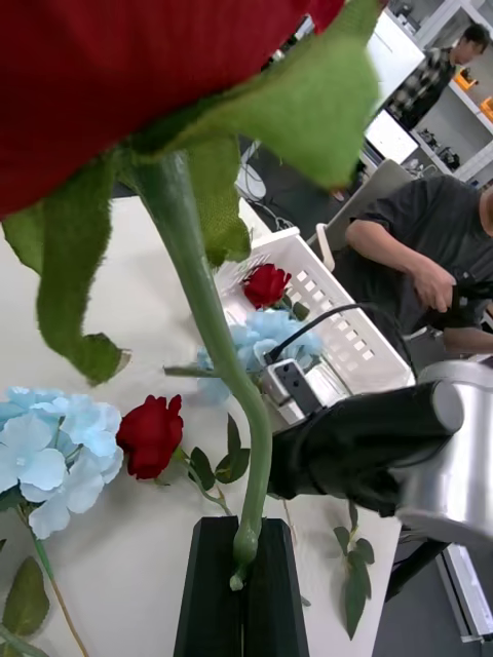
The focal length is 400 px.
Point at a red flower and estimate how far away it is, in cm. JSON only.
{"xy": [265, 285], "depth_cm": 70.6}
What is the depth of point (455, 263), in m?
1.01
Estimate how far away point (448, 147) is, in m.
3.65
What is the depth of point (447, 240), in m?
0.99
